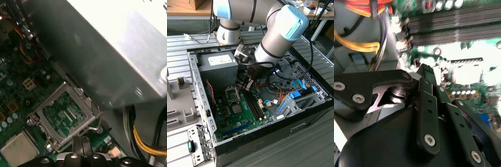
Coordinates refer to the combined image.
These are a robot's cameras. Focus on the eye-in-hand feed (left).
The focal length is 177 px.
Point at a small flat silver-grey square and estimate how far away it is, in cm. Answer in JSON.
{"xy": [19, 149], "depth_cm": 18.8}
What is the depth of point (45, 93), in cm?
20.8
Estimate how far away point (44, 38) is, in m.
0.182
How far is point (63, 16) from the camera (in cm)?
9.3
